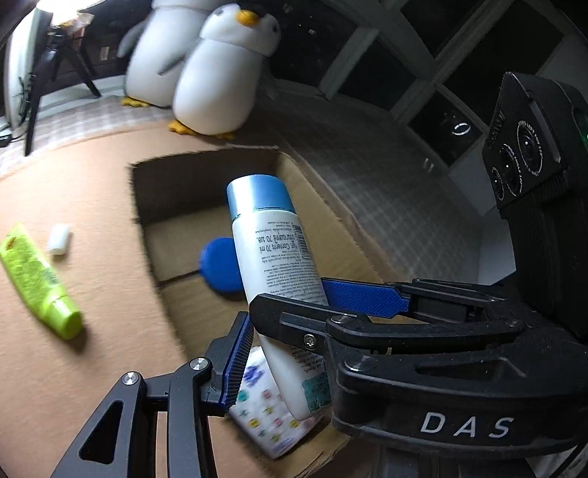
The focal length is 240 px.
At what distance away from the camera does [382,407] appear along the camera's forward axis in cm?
3.6

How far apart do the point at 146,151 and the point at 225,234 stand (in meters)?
0.170

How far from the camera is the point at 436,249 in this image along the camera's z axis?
18.31 inches

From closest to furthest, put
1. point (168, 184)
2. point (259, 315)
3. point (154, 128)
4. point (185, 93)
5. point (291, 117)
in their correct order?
1. point (259, 315)
2. point (168, 184)
3. point (185, 93)
4. point (154, 128)
5. point (291, 117)

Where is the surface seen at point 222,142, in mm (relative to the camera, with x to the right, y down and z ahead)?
(-108, -147, 331)

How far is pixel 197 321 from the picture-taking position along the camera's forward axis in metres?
0.175

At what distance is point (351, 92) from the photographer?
85.5cm

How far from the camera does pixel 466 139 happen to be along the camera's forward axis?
1.004m

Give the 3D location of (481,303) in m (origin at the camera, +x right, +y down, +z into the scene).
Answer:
(0.086, 0.028, 0.082)

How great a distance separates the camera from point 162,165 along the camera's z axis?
0.596 feet

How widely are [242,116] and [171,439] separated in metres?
0.363

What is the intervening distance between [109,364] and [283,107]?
0.585 meters

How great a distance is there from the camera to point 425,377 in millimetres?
36

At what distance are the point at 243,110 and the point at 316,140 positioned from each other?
21.2cm

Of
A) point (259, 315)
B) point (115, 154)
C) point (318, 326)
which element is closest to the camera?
point (318, 326)

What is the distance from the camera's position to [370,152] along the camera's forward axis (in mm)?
604

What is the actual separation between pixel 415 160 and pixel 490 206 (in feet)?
2.122

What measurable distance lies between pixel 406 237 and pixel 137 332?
0.442 meters

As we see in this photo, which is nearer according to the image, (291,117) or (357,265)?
(357,265)

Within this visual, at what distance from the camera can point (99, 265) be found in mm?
160

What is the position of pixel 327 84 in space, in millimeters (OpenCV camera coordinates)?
(117, -547, 713)

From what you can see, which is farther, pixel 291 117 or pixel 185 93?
pixel 291 117

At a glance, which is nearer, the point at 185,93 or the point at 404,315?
the point at 404,315
